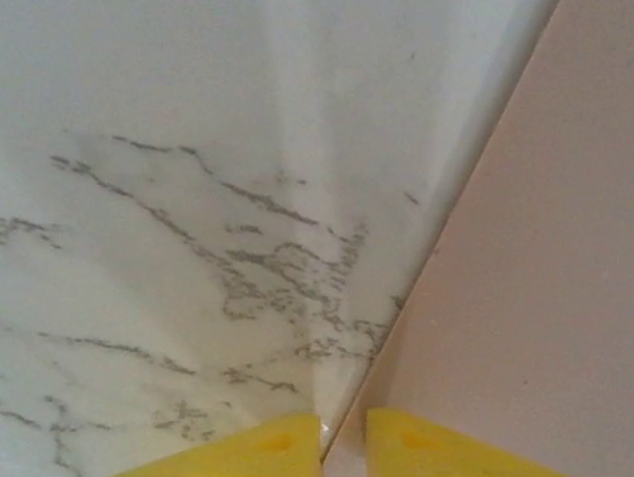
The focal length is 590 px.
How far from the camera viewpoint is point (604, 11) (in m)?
0.07

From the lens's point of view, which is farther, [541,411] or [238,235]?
[541,411]

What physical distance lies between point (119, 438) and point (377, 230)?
0.157ft

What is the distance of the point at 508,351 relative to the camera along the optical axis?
3.67 inches

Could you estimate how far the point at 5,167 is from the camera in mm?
67

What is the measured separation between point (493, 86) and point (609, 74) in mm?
17

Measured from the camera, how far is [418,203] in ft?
0.26

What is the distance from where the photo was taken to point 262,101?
6.9cm

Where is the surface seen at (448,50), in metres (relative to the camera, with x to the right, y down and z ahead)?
(0.016, -0.022, 0.070)

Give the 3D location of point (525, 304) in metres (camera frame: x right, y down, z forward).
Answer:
(0.032, 0.010, 0.090)

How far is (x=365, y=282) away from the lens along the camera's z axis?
8.2 cm

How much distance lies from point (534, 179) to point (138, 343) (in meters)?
0.06

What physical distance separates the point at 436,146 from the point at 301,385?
0.131 ft

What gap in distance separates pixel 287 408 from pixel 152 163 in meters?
0.04

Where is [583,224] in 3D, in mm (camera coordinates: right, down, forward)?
(40, -2, 85)

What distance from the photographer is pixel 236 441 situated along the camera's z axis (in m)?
0.08

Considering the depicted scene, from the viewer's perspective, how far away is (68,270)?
0.07 meters

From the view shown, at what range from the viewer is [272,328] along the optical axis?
82 mm

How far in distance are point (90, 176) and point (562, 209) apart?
0.06 m

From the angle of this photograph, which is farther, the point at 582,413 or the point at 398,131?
the point at 582,413
